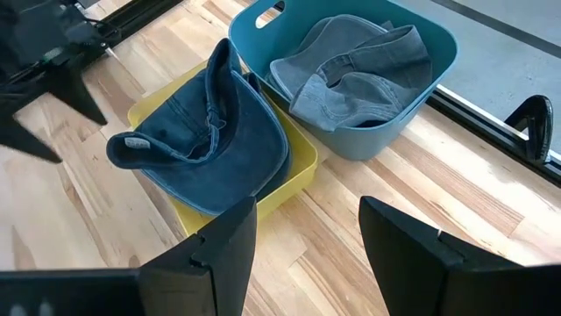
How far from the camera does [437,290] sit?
0.061 meters

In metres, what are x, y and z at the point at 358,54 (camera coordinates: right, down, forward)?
(0.103, -0.146, 0.399)

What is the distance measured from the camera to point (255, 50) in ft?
1.489

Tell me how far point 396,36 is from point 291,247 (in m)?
0.304

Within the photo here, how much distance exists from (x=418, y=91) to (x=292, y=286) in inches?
11.65

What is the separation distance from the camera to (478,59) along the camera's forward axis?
148.8 cm

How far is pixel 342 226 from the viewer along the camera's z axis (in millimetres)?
375

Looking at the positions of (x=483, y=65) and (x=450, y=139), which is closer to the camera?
(x=450, y=139)

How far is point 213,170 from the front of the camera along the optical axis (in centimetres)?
38.2

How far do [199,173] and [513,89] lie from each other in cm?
163.2

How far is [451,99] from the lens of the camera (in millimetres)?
417

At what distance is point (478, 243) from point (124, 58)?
0.699 metres

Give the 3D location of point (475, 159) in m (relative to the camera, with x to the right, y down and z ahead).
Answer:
(0.263, 0.002, 0.388)

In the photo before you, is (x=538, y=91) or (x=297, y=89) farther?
(x=538, y=91)

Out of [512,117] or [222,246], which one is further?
[512,117]

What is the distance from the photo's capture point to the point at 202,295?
0.054m

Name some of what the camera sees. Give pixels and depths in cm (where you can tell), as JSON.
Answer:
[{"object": "dark blue cap", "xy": [210, 132], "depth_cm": 37.3}, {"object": "shallow yellow bin", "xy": [298, 171]}, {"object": "grey cap", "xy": [351, 79], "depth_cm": 39.2}]

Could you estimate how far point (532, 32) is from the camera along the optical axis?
4.984ft
